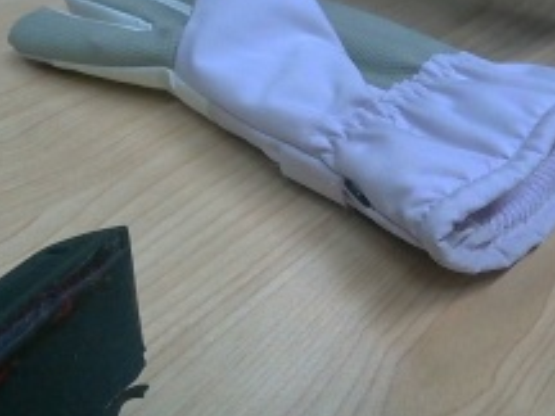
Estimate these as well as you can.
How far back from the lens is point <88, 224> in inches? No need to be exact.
7
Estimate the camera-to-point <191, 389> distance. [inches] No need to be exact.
6
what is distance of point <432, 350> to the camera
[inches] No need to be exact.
6
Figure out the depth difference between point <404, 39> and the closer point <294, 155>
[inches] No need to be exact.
2
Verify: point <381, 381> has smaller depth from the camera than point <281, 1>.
Yes
